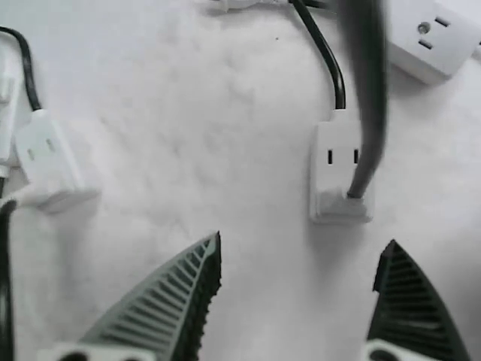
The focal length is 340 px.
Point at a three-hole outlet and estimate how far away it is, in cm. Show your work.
Location: (431, 38)
Edge pixels: (387, 19), (465, 61)
Size in pixels = √((465 − 387)² + (61 − 19)²) = 89 px
Physical size ≈ 4.1 cm
Distance = focal length × physical size ÷ size in pixels = 340 × 4.1 ÷ 89 = 15.7 cm
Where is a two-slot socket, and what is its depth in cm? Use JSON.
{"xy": [340, 177], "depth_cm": 16.0}
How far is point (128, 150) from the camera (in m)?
0.185
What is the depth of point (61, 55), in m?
0.192
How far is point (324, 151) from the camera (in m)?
0.162
